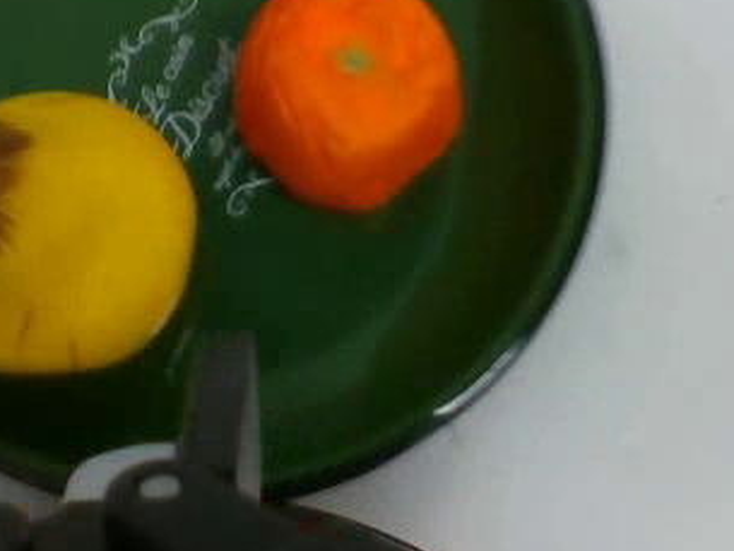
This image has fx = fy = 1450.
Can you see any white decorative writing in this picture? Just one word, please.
Yes
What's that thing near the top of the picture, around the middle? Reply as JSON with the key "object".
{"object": "orange citrus fruit, like a tangerine"}
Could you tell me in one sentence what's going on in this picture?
A dark gripper reaches over a green plate with white decorative lettering, which holds an orange citrus fruit and a rounded yellow fruit on a white surface.
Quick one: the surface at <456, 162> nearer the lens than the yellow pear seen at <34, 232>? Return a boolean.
False
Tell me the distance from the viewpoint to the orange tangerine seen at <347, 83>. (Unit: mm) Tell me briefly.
Looks like 370 millimeters.
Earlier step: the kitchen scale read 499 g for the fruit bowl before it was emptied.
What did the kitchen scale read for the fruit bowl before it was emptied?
It read 499 g.
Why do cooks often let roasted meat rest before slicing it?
Resting helps the meat hold on to its juices when it is cut.
